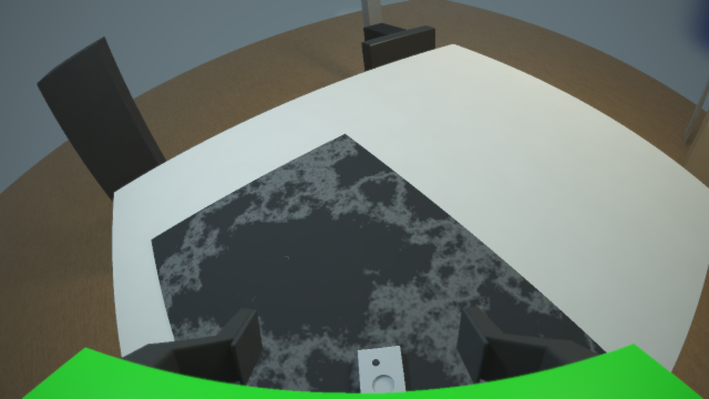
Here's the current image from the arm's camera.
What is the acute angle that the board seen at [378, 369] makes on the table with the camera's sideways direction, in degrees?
86

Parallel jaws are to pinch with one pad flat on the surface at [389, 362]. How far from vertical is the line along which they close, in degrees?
0

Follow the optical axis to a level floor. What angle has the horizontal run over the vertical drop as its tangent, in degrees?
44

